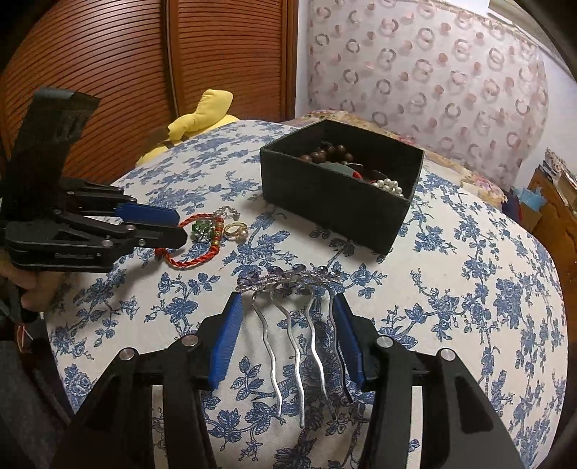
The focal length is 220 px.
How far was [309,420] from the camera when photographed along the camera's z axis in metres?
0.091

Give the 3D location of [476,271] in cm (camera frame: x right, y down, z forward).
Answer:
(18.1, 2.7, 15.4)

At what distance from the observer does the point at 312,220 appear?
7.64 inches

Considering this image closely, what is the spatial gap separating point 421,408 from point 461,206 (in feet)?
0.817

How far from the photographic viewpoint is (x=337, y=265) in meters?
0.164

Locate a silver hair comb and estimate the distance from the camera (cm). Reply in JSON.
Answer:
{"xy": [289, 276], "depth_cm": 14.2}

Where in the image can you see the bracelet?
(188, 265)

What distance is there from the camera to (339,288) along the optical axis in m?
0.149

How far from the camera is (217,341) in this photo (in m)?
0.079

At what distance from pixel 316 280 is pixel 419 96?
80.60 inches

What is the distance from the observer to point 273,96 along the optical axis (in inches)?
42.71

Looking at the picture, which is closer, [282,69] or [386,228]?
[386,228]

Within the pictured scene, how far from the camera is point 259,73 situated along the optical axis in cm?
90.7

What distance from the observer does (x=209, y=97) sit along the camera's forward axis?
1.710 feet

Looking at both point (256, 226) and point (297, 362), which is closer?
point (297, 362)

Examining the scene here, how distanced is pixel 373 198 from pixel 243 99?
3.575 ft

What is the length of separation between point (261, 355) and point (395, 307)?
0.312 ft

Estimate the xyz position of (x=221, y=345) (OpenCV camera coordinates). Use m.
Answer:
(-0.026, 0.040, 0.079)

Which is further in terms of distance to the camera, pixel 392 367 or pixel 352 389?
pixel 352 389
